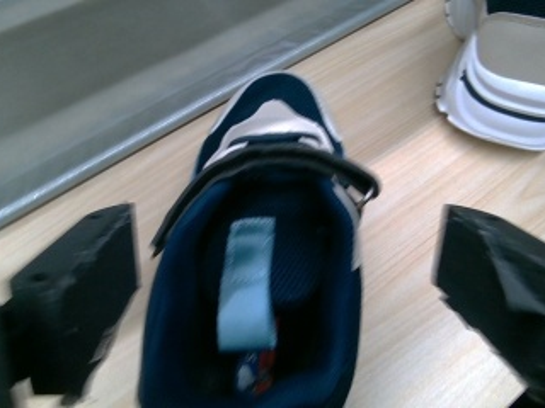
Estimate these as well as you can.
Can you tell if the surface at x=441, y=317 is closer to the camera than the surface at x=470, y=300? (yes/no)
no

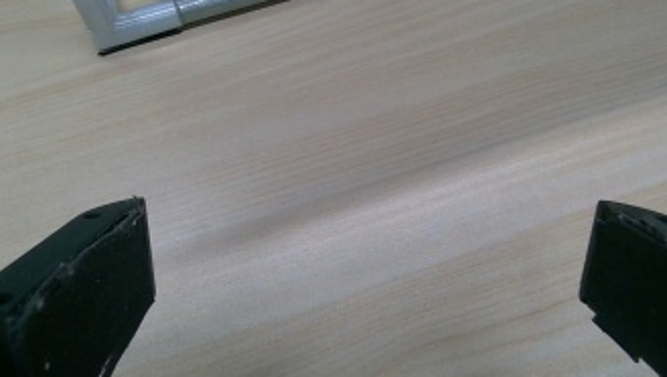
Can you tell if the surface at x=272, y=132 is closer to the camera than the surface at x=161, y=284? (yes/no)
no

